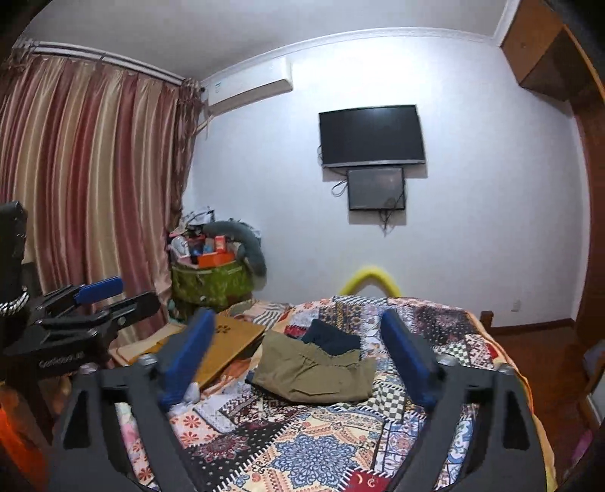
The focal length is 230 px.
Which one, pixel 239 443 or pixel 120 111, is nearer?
pixel 239 443

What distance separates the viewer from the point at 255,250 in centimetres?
184.4

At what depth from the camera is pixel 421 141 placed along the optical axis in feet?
4.192

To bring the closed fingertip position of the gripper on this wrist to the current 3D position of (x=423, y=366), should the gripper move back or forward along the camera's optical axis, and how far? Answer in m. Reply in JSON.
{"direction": "back", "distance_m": 0.046}

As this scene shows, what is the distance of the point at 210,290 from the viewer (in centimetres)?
163.6

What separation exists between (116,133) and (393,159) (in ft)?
6.771

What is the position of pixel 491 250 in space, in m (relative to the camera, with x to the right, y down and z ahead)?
(1.402, 0.000, 1.243)

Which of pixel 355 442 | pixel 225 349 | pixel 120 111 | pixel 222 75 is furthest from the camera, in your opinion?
pixel 222 75

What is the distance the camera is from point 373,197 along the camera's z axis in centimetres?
147.3

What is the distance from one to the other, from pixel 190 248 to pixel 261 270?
64.1 cm

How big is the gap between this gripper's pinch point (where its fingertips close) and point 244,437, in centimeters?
37.0

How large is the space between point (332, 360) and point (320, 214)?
4.186 feet

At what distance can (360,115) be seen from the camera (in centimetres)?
139.9

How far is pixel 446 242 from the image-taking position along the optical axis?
138.3 cm

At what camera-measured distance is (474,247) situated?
1.298m

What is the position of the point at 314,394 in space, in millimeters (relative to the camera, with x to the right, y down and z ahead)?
(41, 322, 454)

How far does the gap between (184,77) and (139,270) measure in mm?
2008

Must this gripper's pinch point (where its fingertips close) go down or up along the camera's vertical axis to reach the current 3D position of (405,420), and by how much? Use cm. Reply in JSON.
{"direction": "down", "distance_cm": 31.2}

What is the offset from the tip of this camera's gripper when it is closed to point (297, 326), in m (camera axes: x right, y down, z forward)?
(0.006, 0.248, 0.715)

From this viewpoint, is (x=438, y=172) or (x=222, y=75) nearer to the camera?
(x=438, y=172)

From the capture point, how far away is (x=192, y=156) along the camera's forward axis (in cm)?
207.4

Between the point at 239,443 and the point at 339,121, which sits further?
the point at 339,121

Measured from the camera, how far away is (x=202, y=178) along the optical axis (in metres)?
2.102

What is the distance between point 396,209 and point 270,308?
3.324ft

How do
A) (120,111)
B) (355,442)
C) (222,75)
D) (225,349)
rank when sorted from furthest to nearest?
1. (222,75)
2. (120,111)
3. (225,349)
4. (355,442)

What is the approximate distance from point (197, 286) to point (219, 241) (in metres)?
0.397

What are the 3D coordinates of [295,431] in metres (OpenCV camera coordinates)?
(-0.001, 0.317, 0.321)
